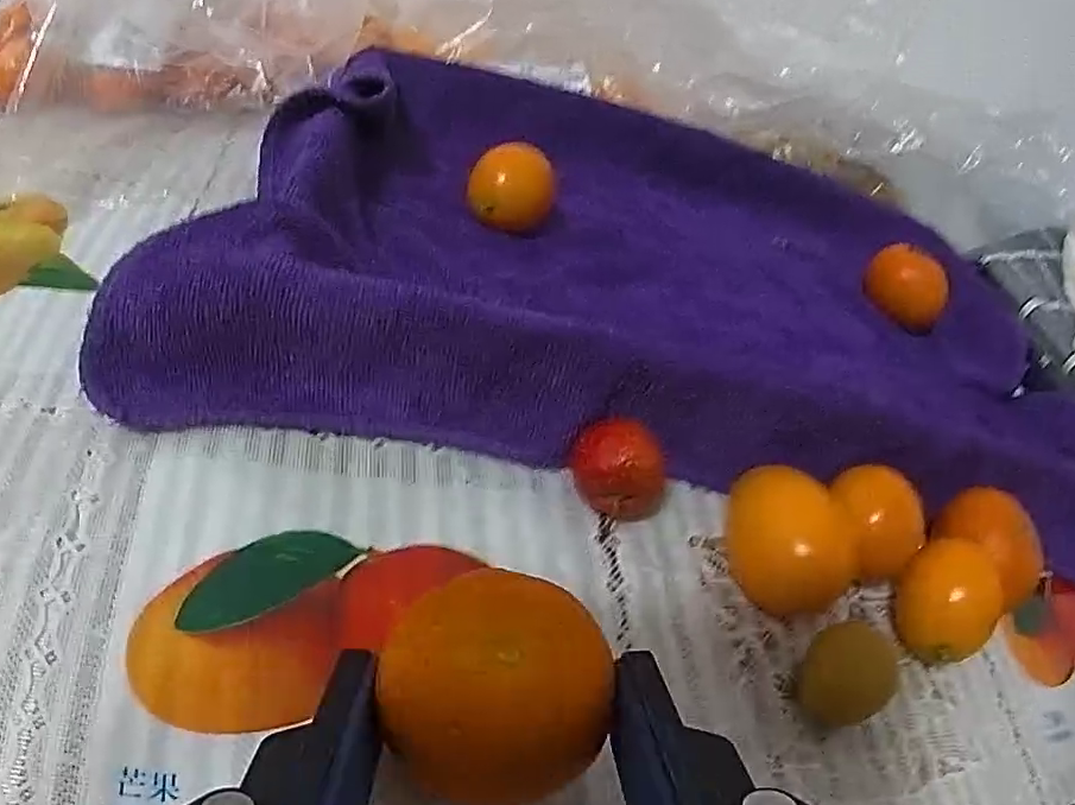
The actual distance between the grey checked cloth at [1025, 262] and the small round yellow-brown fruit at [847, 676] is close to 15.5 inches.
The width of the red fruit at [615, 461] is 0.9 inches.
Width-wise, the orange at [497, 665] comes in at 1.4 inches.
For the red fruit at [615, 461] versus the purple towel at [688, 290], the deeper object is the purple towel.
